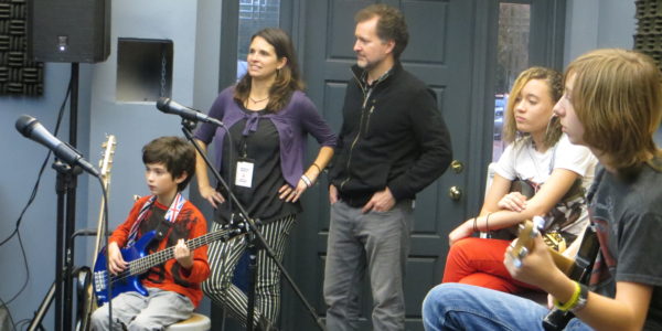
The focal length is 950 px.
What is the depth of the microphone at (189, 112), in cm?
373.0
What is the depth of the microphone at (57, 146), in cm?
324.6
